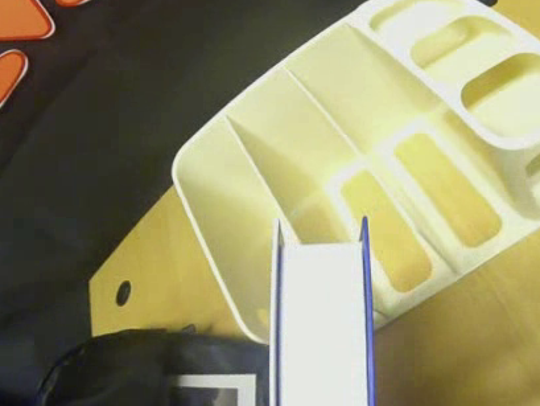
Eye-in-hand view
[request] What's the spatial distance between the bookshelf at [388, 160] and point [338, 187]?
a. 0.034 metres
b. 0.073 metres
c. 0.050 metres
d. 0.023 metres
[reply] b
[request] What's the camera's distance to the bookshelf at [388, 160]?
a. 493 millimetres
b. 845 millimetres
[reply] a
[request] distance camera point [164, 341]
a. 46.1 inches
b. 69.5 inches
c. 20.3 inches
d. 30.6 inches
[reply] c
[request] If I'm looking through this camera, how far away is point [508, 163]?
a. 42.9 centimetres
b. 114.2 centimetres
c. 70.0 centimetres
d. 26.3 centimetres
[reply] d
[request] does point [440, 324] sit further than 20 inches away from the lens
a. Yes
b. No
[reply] b
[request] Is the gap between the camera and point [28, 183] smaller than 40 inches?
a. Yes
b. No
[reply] a
